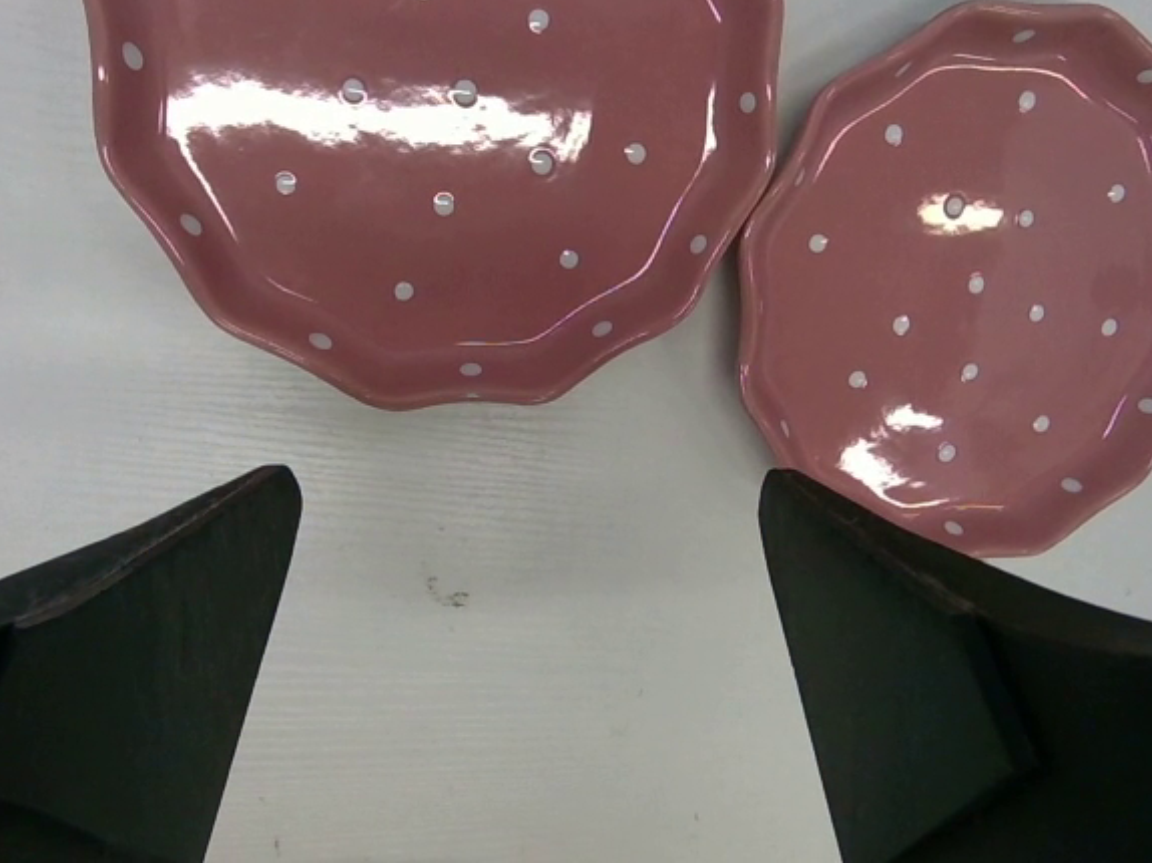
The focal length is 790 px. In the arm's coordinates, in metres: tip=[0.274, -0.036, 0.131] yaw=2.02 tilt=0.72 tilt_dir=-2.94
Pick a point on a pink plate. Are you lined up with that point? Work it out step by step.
Pink plate: pixel (442, 149)
Going straight down, the gripper lands at: (476, 391)
Gap right in the image ~ -0.008 m
Gap up in the image ~ 0.073 m
Image right, in the arm's axes = (cos(yaw), sin(yaw)) = (cos(2.02), sin(2.02)) = (-0.434, 0.901)
Image up, in the arm's axes = (-sin(yaw), cos(yaw)) = (-0.901, -0.434)
Move = gap right * image right + gap up * image up = -0.008 * (-0.434, 0.901) + 0.073 * (-0.901, -0.434) = (-0.062, -0.039) m
New position = tip + move = (0.274, -0.036) + (-0.062, -0.039) = (0.212, -0.075) m
Length of the move = sqrt((-0.062)**2 + (-0.039)**2) = 0.073 m
Lined up (within 0.02 m)? 0.073 >= 0.02, so no
